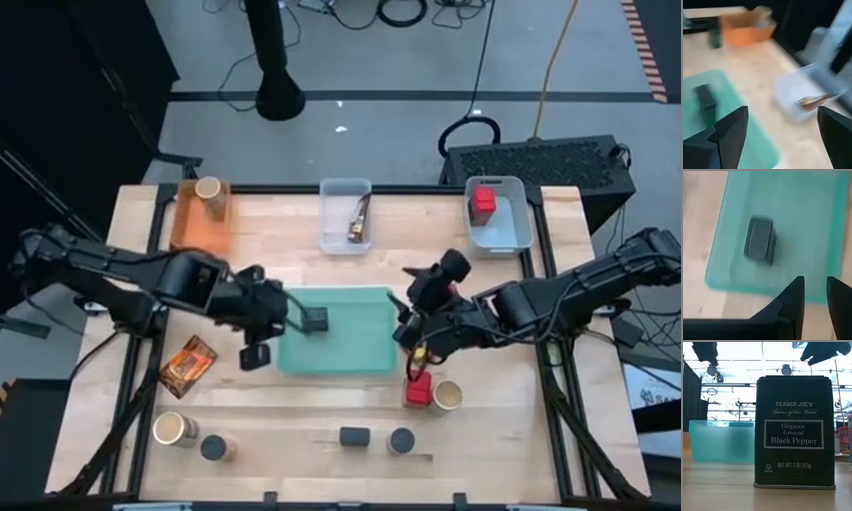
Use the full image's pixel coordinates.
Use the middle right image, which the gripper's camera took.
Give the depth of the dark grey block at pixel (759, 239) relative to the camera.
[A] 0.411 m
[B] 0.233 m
[B]

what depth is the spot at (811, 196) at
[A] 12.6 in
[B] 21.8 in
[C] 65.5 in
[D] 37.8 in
[A]

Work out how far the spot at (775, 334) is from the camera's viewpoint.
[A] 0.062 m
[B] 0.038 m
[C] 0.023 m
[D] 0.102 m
[B]

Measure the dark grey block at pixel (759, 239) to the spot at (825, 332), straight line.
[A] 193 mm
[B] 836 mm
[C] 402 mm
[A]

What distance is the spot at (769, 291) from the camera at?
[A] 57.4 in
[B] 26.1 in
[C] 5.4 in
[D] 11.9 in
[D]

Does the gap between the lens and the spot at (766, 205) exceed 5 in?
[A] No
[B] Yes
[B]

